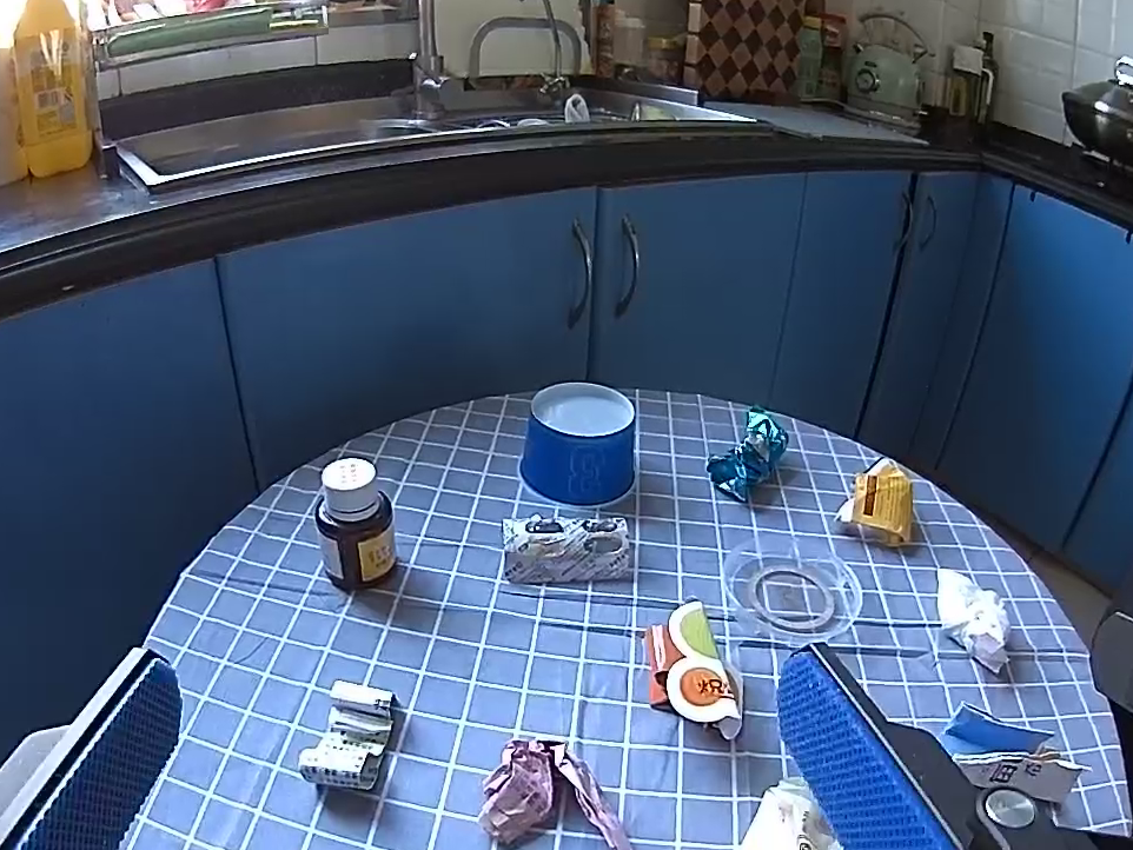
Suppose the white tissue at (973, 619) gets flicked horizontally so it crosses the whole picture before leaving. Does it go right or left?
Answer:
left
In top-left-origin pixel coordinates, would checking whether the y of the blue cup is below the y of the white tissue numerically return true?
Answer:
yes
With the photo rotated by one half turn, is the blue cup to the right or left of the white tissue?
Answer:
right
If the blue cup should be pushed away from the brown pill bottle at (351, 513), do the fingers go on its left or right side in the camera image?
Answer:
left
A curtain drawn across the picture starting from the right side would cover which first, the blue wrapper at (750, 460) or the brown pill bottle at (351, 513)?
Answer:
the blue wrapper
